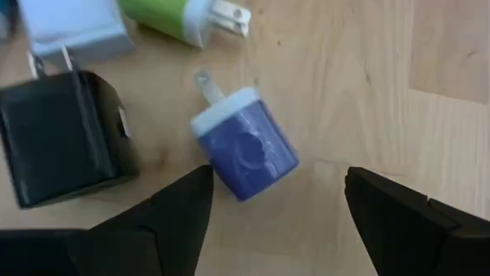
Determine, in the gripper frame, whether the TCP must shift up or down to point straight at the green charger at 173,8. up
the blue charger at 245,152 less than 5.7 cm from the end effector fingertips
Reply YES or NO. YES
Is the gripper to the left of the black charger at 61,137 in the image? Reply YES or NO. NO
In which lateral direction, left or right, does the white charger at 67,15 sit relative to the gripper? left
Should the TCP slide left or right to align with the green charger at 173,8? left
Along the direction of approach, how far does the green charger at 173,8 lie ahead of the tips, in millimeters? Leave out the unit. 15
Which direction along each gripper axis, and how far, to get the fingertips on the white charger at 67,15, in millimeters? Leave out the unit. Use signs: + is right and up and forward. -83, 62, 17
